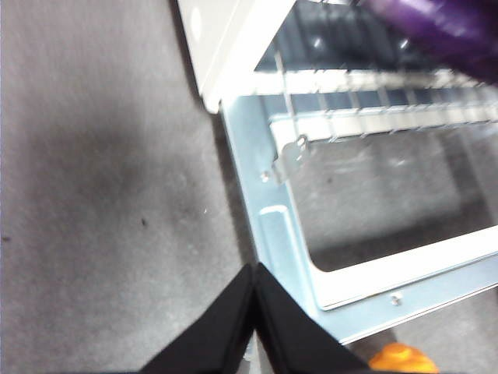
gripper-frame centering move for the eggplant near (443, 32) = 0.134 m right, 0.086 m up
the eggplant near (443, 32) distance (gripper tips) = 0.233 m
